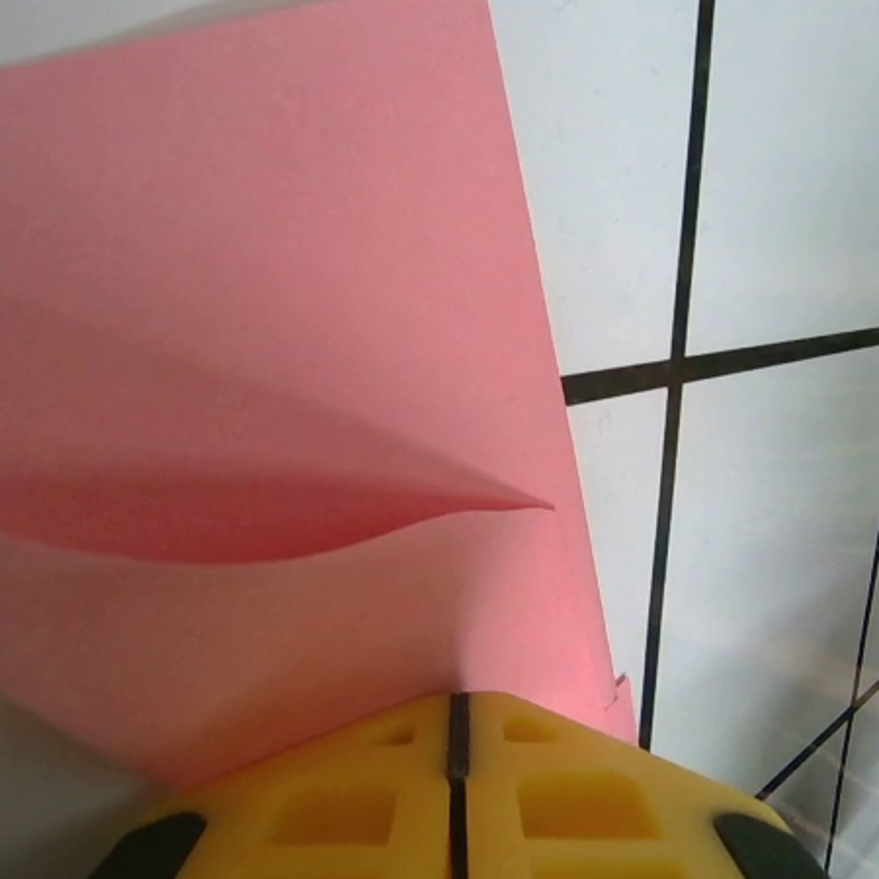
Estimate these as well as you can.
- Looking at the image, is the pink paper @ <196, 325> situated on the gripper's left or right?
- left
